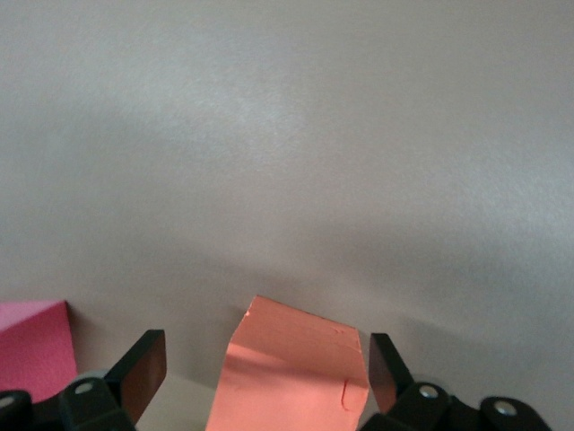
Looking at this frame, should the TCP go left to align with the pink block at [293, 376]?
Nope.
